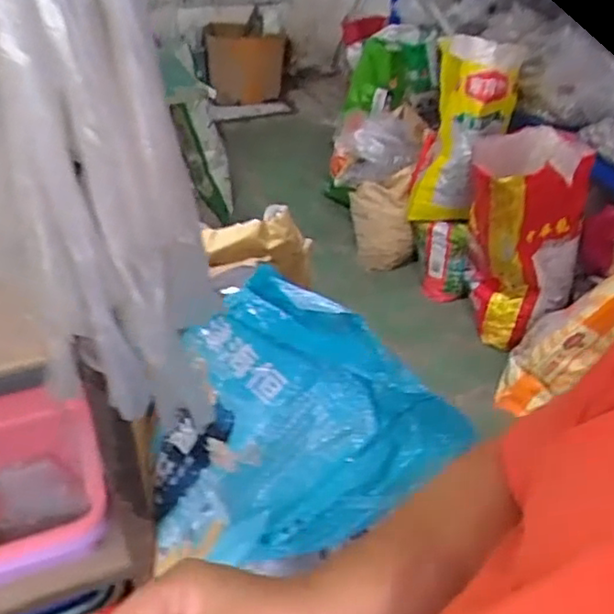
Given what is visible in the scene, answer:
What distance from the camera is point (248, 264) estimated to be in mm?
982

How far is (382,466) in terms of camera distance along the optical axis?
76.8 centimetres

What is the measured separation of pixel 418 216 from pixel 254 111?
106.6 centimetres

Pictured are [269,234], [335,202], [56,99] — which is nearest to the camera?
[56,99]

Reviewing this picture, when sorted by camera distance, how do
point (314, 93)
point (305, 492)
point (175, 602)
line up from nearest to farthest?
point (175, 602)
point (305, 492)
point (314, 93)

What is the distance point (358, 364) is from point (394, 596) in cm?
42.0

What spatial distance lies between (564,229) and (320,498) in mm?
1110

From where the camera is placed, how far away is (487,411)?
1.757 m

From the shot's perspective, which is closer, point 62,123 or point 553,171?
point 62,123

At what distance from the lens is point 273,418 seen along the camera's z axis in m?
0.793

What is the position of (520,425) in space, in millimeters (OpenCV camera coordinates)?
(140, 78, 426)

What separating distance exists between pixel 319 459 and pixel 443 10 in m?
1.384

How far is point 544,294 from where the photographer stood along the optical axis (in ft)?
5.487

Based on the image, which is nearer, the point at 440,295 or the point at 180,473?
the point at 180,473

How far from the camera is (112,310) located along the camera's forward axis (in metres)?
0.477

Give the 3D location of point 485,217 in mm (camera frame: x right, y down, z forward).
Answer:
(450, -225, 1632)

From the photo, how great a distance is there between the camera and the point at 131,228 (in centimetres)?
43.8

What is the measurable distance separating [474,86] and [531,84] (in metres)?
0.148

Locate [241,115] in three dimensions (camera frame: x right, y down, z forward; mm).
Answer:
(-262, -767, 2585)

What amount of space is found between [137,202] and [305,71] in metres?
2.251

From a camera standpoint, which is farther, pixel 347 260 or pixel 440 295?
pixel 347 260

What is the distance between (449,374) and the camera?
73.09 inches

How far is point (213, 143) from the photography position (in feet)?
6.785
